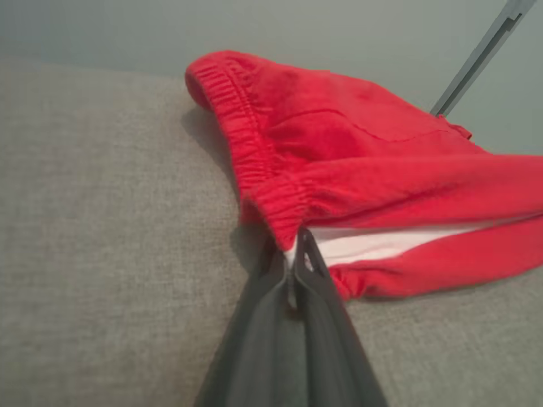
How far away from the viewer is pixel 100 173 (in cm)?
11.6

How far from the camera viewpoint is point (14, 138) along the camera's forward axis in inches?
4.61

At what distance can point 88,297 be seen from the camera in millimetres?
82

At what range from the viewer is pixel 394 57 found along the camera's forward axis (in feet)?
1.640

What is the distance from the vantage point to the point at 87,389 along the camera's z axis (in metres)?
0.067

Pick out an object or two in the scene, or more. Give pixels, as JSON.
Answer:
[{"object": "garment", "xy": [362, 163]}]

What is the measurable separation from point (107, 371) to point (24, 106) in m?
0.130

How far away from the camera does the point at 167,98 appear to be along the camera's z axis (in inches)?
6.96

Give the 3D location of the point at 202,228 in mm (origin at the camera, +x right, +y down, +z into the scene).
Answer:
(-27, 10, 110)

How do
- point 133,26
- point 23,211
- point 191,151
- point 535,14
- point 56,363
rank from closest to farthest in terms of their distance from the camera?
point 56,363 < point 23,211 < point 191,151 < point 133,26 < point 535,14

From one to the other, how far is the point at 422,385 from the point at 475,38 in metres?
0.660

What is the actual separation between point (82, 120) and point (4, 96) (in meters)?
0.038

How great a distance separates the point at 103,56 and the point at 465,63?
0.648m

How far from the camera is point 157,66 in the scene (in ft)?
1.386

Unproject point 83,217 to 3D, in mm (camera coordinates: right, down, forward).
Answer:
(-65, 5, 100)

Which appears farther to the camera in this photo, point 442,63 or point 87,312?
point 442,63

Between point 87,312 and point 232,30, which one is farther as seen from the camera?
point 232,30

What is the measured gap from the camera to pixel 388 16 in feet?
1.460
